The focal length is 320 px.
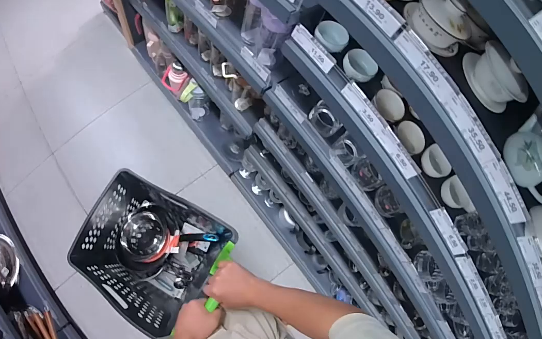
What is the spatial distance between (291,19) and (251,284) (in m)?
0.485

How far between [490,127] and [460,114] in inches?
4.40

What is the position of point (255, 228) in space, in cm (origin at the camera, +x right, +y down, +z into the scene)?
(-7.8, 29.1, 153.9)

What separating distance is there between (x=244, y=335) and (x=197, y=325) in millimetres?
91

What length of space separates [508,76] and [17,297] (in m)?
1.795

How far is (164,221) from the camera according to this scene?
3.906 feet

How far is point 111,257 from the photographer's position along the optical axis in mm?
1166

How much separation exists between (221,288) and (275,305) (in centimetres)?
11.2

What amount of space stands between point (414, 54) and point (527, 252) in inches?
12.61

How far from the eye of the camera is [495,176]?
0.345m

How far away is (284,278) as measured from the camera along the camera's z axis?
1.534 m

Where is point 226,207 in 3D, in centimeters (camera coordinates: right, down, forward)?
(-21.5, 18.5, 153.0)

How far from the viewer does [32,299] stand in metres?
1.045

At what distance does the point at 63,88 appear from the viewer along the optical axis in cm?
147.3

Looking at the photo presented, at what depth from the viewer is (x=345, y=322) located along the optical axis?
0.371 meters

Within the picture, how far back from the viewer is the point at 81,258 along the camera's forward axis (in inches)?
34.83

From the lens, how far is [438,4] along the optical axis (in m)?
0.334

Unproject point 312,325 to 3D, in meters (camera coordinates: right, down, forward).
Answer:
(0.062, 0.223, 0.412)
